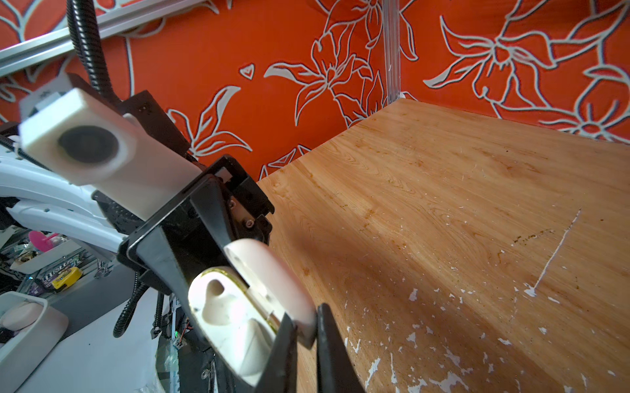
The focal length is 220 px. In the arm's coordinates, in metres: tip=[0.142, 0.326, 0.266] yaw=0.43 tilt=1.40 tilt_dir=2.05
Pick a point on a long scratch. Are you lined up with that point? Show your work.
Long scratch: pixel (555, 251)
Where the gripper would land if it went straight down: (305, 315)
Error right in the image ~ 0.291 m
Error up in the image ~ 0.149 m
Image right, in the arm's axes = (cos(yaw), sin(yaw)) = (cos(0.43), sin(0.43)) = (0.909, 0.417)
Image up, in the arm's axes = (-sin(yaw), cos(yaw)) = (-0.417, 0.909)
Move = error right * image right + error up * image up = 0.291 * (0.909, 0.417) + 0.149 * (-0.417, 0.909) = (0.202, 0.257) m
Goal = tip + move = (0.142, 0.326) + (0.202, 0.257) = (0.344, 0.583) m
Length of the move = sqrt(0.202**2 + 0.257**2) = 0.327 m
Lined up (within 0.02 m)? 0.327 >= 0.02, so no
